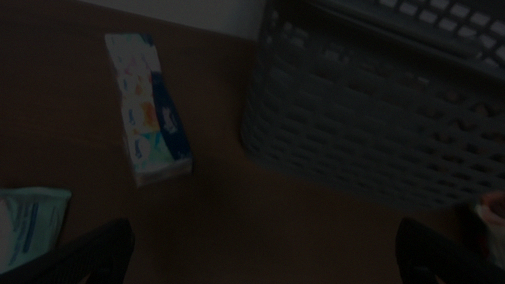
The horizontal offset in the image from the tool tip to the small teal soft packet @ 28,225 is twenty-two centimetres left.
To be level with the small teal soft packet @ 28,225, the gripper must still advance eleven centimetres.
